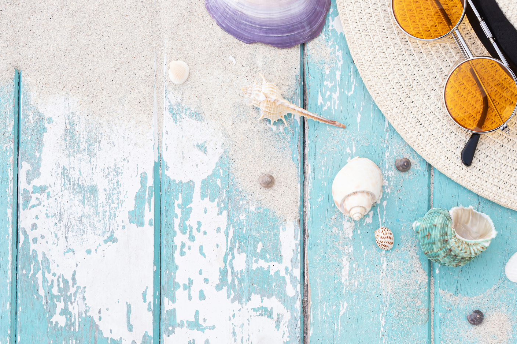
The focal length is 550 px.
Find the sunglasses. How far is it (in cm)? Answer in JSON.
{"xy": [438, 21], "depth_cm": 38.4}
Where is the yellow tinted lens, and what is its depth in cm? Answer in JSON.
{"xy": [480, 95], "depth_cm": 38.3}
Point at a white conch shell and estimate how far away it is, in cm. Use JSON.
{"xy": [278, 104], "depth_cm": 41.9}
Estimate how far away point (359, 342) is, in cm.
43.5
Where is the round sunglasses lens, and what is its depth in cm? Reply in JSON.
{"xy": [427, 2], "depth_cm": 38.2}
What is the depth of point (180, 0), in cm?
43.3
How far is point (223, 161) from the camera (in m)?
0.436
